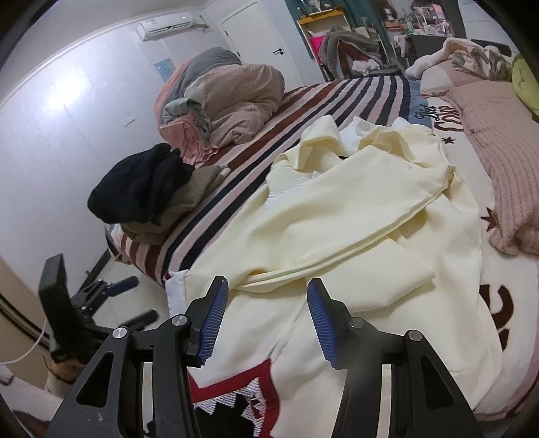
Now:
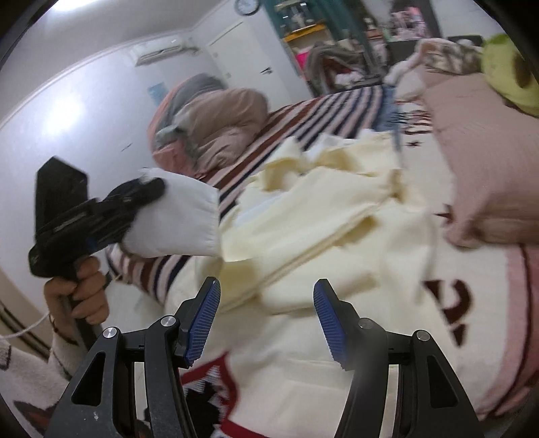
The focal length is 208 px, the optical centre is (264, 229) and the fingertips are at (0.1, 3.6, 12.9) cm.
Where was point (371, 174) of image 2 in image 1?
[423, 164]
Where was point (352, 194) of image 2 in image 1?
[410, 183]
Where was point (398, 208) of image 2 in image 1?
[450, 205]
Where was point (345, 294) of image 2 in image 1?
[406, 294]
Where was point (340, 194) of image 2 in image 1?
[397, 180]
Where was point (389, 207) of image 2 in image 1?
[443, 202]
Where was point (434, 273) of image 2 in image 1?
[483, 277]
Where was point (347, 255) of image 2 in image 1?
[404, 251]
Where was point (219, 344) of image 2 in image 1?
[256, 350]
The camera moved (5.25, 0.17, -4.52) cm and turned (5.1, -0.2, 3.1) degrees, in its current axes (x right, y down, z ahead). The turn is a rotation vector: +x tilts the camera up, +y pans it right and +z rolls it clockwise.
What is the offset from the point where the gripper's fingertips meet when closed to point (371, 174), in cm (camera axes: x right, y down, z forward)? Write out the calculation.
Same point in image 1: (423, 164)
Lens distortion: too large to triangulate
Depth by eye: about 27.3 cm
Right of the camera: about 15.8 cm
Down from the camera: about -8.2 cm
Offset = (right, down, depth) - fingertips = (15.8, -8.2, 27.3) - (0.1, 3.6, 12.9) = (15.7, -11.8, 14.4) cm
Between the fingers? no
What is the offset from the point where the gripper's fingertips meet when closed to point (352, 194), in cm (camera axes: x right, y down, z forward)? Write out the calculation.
Same point in image 1: (410, 183)
Lens distortion: too large to triangulate
Depth by eye: about 26.8 cm
Right of the camera: about 12.2 cm
Down from the camera: about -4.8 cm
Offset = (right, down, depth) - fingertips = (12.2, -4.8, 26.8) - (0.1, 3.6, 12.9) = (12.1, -8.4, 13.9) cm
Between the fingers? no
